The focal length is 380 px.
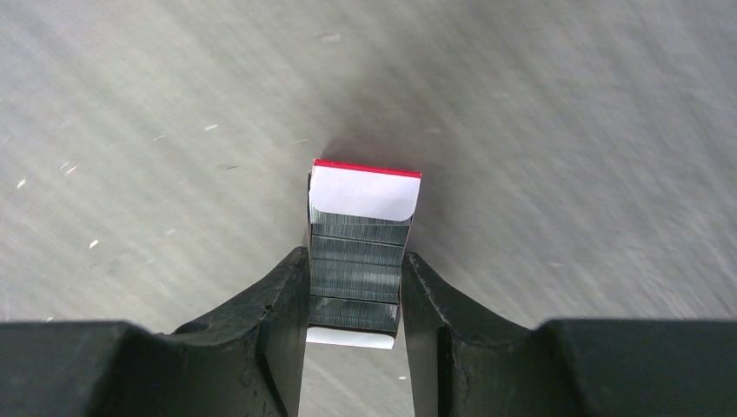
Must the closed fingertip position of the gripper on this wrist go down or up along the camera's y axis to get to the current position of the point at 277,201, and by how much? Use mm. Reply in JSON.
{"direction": "up", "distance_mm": 23}

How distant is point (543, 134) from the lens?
12.6 cm

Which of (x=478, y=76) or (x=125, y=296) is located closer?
(x=478, y=76)

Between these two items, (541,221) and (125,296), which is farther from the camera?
(125,296)

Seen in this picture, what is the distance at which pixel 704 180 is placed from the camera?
5.06 inches

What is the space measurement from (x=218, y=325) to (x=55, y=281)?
0.475 feet

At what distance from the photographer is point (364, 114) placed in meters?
0.13

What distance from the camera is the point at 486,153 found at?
0.13m

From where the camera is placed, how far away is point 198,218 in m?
0.15

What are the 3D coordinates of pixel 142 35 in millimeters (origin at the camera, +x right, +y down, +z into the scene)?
(-73, -59, 122)

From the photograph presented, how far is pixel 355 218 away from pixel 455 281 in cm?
5.4

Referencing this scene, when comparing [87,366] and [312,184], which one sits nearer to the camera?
[87,366]

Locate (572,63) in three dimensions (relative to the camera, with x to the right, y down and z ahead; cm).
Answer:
(6.5, -4.7, 11.7)

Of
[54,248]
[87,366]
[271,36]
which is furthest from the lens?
[54,248]

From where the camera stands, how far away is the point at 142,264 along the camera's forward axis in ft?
0.53

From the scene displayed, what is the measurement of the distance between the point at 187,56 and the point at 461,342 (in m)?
0.12

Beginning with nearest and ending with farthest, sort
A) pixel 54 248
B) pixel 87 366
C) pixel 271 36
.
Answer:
pixel 87 366, pixel 271 36, pixel 54 248

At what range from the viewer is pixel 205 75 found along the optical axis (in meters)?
0.13

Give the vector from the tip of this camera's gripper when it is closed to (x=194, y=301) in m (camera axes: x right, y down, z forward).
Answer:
(-0.072, 0.021, 0.017)

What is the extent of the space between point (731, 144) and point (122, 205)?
22.1 centimetres

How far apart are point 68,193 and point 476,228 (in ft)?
0.53

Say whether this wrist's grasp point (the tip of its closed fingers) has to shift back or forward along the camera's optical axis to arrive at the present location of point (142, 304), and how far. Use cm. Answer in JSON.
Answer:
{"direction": "forward", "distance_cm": 2.0}

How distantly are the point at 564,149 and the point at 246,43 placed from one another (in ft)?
0.37

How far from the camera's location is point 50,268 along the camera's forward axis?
0.540 ft

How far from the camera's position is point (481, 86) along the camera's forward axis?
121 mm

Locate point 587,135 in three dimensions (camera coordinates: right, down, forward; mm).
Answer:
(75, -26, 125)

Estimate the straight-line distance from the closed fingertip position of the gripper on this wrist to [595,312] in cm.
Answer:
10.1
